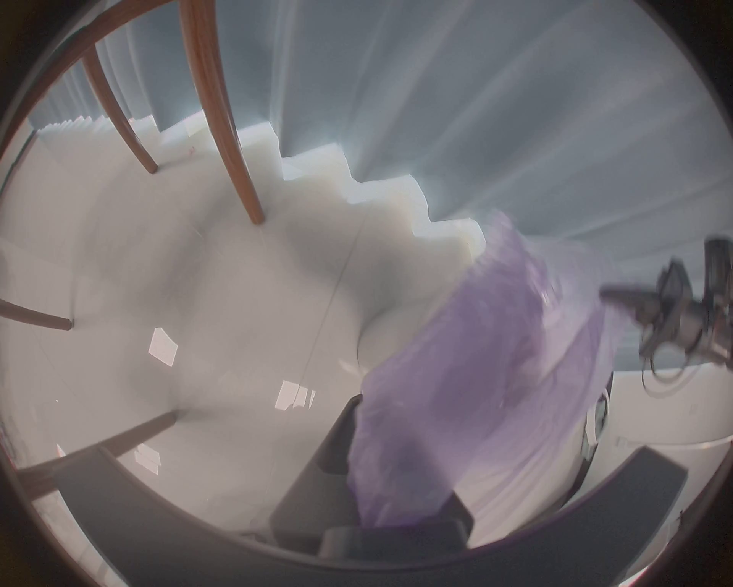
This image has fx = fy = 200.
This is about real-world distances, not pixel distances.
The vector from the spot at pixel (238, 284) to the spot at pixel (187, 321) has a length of 11.9 cm.
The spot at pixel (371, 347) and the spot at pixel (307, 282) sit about 17.6 cm from each other.
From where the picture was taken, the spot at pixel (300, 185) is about 38.0 cm away.
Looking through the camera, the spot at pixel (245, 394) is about 29.1 cm away.
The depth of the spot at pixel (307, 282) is 35.8 cm.
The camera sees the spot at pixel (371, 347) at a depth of 38.0 cm.
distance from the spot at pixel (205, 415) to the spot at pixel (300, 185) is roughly 49.0 cm
